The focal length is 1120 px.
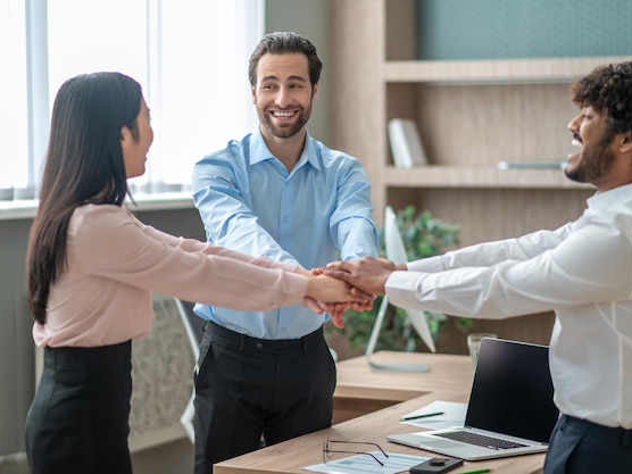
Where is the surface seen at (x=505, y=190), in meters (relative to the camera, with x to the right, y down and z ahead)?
(0.90, -0.22, 5.34)

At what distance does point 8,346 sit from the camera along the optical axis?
3.77 meters

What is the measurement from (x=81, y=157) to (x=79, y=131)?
51 mm

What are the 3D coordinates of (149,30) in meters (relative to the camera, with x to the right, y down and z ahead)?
(-0.64, -0.79, 4.31)

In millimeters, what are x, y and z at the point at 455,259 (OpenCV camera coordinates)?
(327, 53, 2630)

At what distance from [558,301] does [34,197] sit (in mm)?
2250

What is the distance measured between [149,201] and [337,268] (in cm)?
172

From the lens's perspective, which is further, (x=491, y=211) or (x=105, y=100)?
(x=491, y=211)

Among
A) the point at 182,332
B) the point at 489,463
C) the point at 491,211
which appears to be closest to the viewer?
the point at 489,463

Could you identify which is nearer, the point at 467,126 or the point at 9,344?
the point at 9,344

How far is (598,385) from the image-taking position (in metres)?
2.07

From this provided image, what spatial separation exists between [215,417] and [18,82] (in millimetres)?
1492

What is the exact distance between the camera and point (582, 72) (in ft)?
15.9

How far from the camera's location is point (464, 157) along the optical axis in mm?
5415

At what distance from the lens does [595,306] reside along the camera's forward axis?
82.2 inches

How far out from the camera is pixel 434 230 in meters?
4.82

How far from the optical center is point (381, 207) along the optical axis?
17.5 ft

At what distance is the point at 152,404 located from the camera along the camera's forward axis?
14.2 feet

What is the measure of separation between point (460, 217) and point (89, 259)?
11.5 feet

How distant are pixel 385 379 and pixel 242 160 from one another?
127 cm

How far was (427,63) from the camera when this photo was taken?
5175 millimetres

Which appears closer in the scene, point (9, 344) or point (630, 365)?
point (630, 365)

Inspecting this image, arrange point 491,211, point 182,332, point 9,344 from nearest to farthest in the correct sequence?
1. point 9,344
2. point 182,332
3. point 491,211
